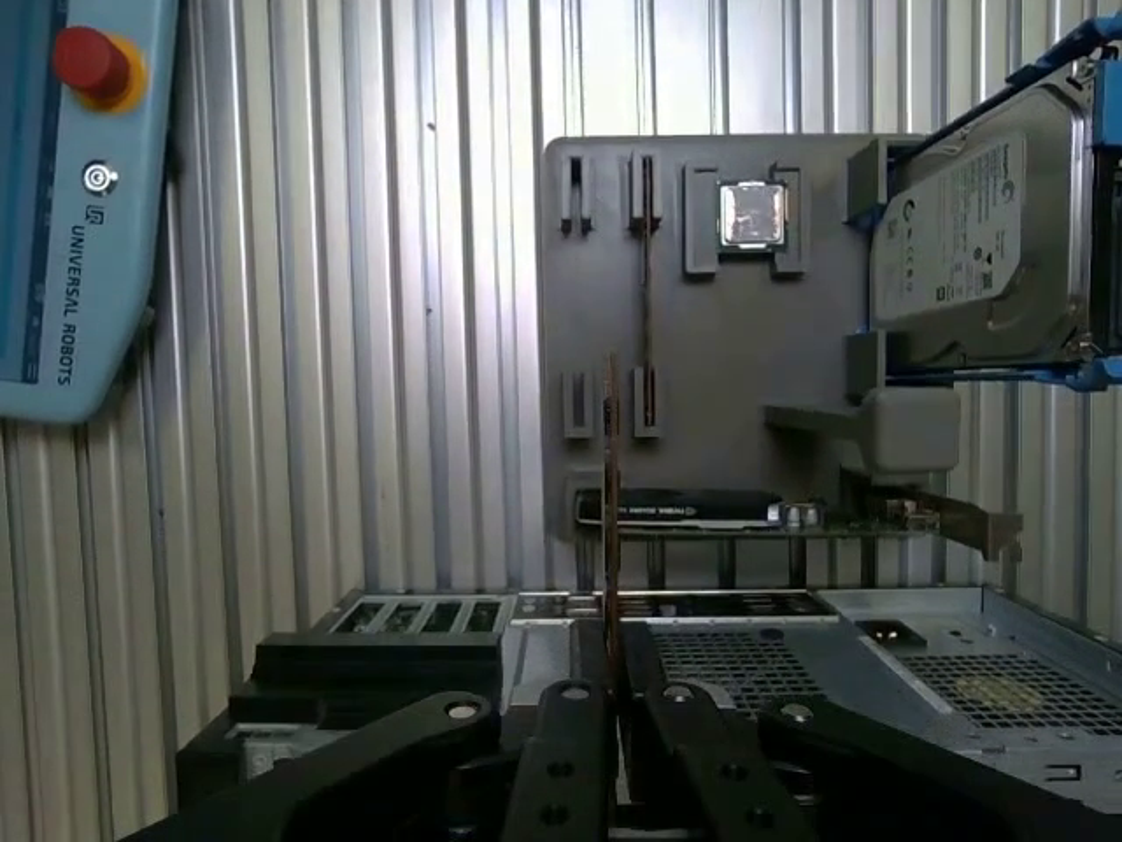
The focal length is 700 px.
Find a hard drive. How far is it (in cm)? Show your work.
Pixel: (987, 279)
Edge pixels: (988, 110), (1000, 366)
Size in the image = √((1000 − 988)² + (366 − 110)²) = 256 px
Physical size ≈ 9.9 cm
Distance = focal length × physical size ÷ size in the image = 700 × 9.9 ÷ 256 = 27.1 cm
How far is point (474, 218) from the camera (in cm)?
37.2
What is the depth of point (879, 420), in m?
0.237
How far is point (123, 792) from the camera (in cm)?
39.0
